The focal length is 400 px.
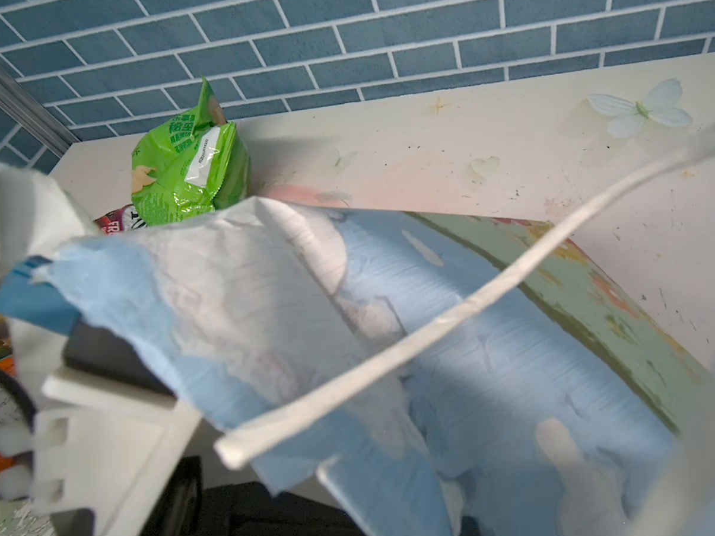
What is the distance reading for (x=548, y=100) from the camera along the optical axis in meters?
0.486

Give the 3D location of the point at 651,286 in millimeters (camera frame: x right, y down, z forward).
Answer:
(260, 14, 308)

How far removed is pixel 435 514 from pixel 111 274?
0.253ft

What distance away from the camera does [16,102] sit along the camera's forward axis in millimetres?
799

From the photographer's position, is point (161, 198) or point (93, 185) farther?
point (93, 185)

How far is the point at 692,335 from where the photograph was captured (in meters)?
0.272

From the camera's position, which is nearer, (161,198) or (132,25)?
(161,198)

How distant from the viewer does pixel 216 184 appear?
48.4 centimetres

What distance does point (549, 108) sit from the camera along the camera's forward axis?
0.476 meters

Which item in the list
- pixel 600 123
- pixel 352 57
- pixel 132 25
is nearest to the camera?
pixel 600 123

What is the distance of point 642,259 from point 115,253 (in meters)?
0.387

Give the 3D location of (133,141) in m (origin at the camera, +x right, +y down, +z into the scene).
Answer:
(-0.353, -0.188, 0.780)

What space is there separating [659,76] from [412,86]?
32.5cm

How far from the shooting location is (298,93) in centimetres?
66.3

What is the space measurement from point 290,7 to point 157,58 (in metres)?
0.231

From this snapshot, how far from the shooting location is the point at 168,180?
0.504m

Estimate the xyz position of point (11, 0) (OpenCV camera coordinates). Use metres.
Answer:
(-0.437, -0.322, 0.677)

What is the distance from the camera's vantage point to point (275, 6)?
57.5 centimetres

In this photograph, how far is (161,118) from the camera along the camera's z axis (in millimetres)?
777

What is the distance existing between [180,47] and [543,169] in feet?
1.746

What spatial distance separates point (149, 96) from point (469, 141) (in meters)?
0.528

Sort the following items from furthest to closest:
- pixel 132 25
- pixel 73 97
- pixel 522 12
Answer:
1. pixel 73 97
2. pixel 132 25
3. pixel 522 12

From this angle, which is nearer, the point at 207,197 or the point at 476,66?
the point at 207,197
